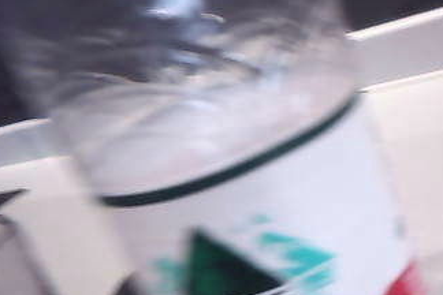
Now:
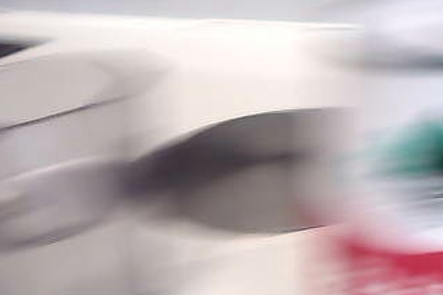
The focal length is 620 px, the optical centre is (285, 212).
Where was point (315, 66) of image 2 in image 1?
hidden
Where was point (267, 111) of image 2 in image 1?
hidden
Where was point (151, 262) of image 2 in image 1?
out of view
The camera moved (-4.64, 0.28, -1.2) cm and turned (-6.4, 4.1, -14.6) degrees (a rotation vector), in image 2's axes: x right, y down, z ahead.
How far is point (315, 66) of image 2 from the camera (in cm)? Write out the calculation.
In image 1: hidden, so can't triangulate
Estimated depth: about 56.7 cm
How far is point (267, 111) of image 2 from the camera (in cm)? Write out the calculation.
In image 1: hidden, so can't triangulate
Estimated depth: about 47.4 cm
